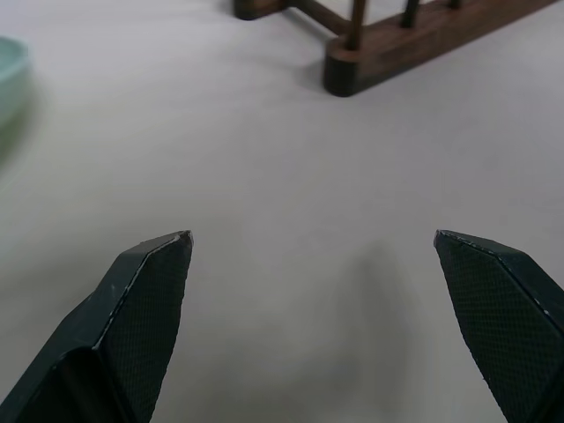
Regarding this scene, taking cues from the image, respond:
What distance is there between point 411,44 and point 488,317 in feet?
0.57

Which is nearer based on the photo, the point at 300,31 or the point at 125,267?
the point at 125,267

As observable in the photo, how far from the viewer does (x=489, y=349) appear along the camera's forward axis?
0.247ft

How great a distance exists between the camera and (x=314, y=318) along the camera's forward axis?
111 millimetres

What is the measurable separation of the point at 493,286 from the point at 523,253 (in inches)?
0.41

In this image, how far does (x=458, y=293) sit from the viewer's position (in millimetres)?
90

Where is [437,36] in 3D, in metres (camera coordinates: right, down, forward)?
(0.094, -0.107, 0.208)

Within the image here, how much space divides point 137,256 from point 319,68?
0.17 meters

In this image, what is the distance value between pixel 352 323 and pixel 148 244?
0.07 meters

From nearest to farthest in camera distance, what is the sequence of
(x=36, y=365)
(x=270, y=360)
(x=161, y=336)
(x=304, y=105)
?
(x=36, y=365), (x=161, y=336), (x=270, y=360), (x=304, y=105)

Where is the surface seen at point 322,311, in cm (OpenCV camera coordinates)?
(1.3, 3.2, 11.3)

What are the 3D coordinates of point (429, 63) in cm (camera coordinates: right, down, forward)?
(8.9, -9.0, 20.7)

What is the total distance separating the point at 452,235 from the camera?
0.09 m

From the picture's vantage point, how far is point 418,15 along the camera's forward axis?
20.8cm

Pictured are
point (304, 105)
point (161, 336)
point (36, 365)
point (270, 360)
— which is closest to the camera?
point (36, 365)

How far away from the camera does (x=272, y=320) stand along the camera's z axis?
0.359 feet

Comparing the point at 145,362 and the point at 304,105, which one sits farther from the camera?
the point at 304,105

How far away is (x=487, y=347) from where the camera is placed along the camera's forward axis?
76mm

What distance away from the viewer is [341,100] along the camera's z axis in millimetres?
182

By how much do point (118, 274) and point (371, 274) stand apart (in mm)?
82

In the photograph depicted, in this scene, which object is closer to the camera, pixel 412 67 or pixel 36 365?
pixel 36 365

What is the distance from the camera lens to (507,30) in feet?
0.76

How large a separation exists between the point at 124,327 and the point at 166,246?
0.03 metres
